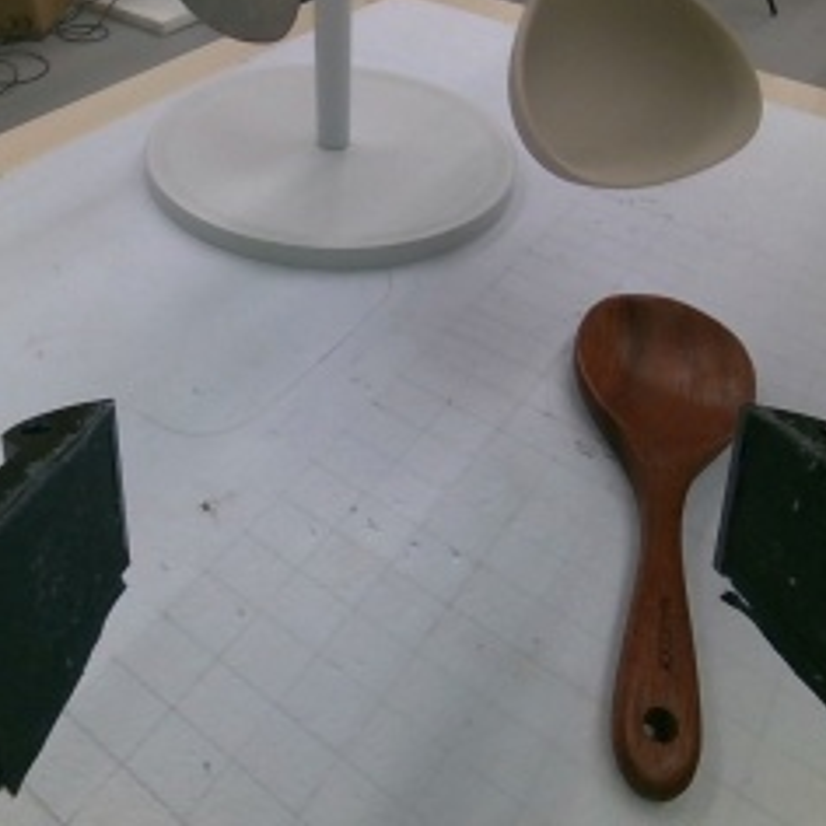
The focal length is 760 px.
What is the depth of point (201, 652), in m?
0.233
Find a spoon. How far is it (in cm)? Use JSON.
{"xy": [663, 362], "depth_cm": 31.9}
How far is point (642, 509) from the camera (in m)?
0.268
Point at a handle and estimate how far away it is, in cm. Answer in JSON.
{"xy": [659, 698], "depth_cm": 21.5}
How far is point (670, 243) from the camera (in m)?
0.398
